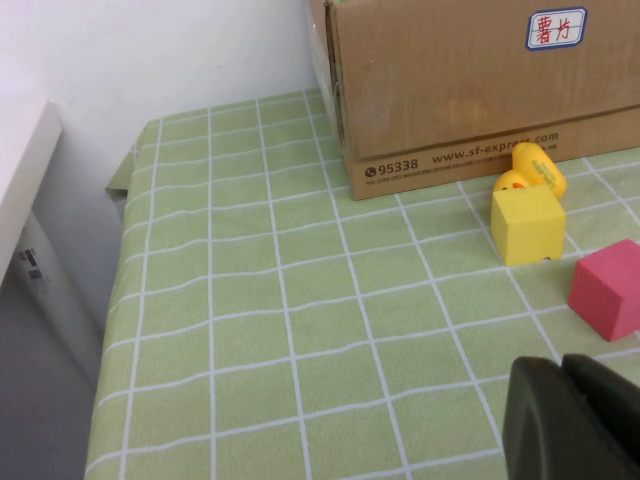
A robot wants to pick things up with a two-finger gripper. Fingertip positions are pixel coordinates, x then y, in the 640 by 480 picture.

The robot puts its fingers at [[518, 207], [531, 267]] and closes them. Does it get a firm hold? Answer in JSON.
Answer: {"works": true}

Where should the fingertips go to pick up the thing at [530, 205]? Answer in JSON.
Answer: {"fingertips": [[479, 241], [568, 231]]}

